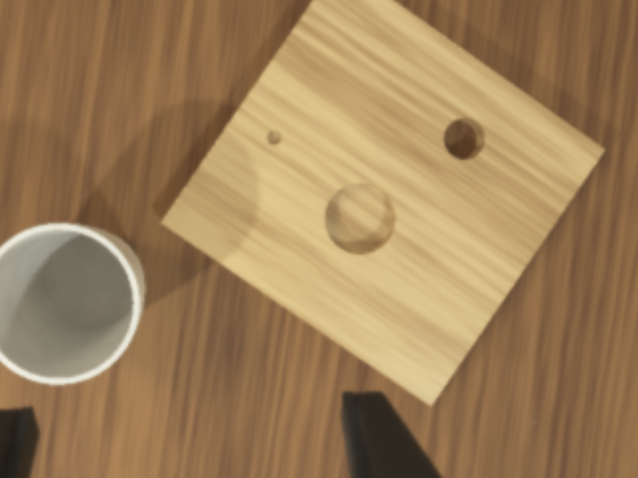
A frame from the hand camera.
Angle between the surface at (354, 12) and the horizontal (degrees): 0
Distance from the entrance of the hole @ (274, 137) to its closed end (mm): 4
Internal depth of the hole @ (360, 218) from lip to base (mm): 10
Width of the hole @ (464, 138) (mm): 20
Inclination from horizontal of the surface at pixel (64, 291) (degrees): 0
